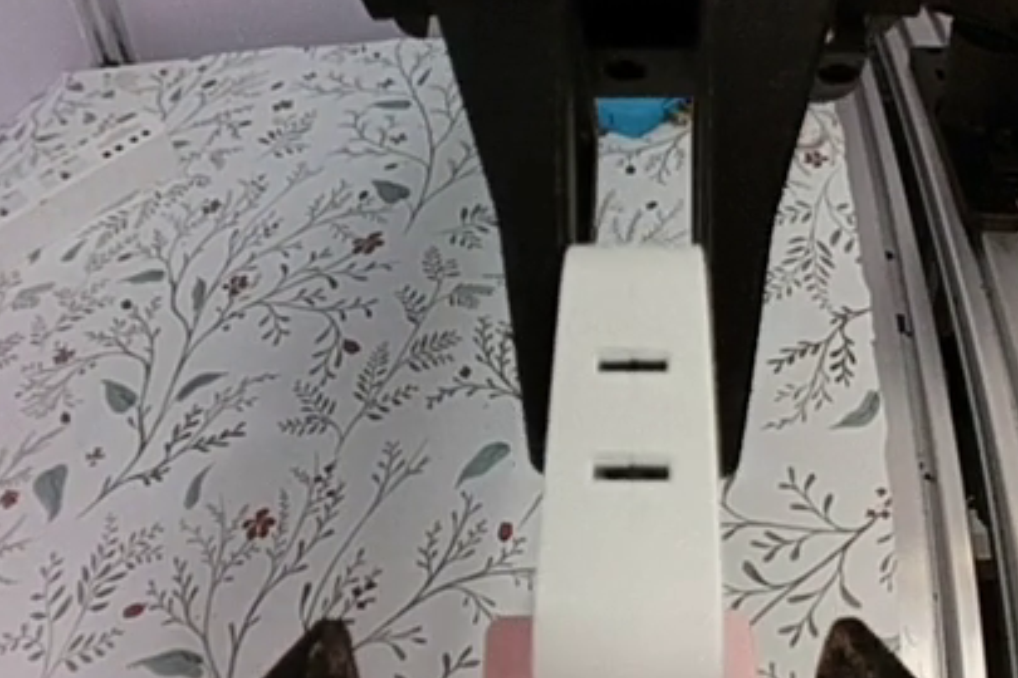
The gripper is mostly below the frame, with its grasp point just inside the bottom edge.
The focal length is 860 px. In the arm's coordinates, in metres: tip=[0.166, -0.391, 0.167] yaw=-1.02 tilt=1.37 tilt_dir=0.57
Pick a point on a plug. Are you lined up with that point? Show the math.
Plug: pixel (632, 566)
Where the gripper would land if it went straight down: (588, 670)
Gap right in the picture ~ 0.007 m
Gap up in the picture ~ -0.004 m
Picture right, in the arm's axes = (cos(yaw), sin(yaw)) = (cos(-1.02), sin(-1.02)) = (0.523, -0.852)
Picture up, in the arm's axes = (-sin(yaw), cos(yaw)) = (0.852, 0.523)
Move = gap right * picture right + gap up * picture up = 0.007 * (0.523, -0.852) + (-0.004) * (0.852, 0.523) = (0.000, -0.008) m
Target = tip + move = (0.166, -0.391) + (0.000, -0.008) = (0.166, -0.399) m
Length of the move = sqrt(0.000**2 + (-0.008)**2) = 0.008 m
Lined up (within 0.02 m)? 0.008 < 0.02, so yes
